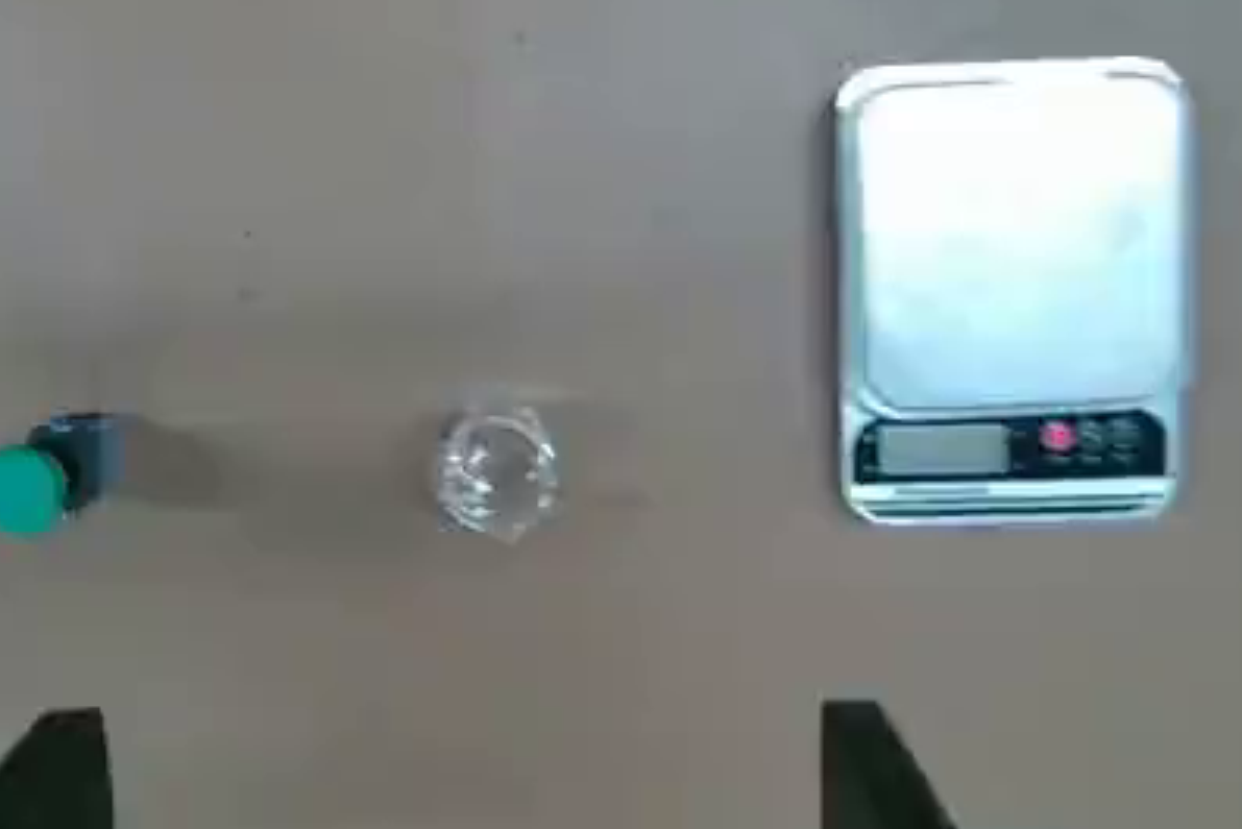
The distance between the lens and the white scale near (1015, 195) is 51 centimeters.
In reality, the white scale near (1015, 195) is 15 centimeters wide.
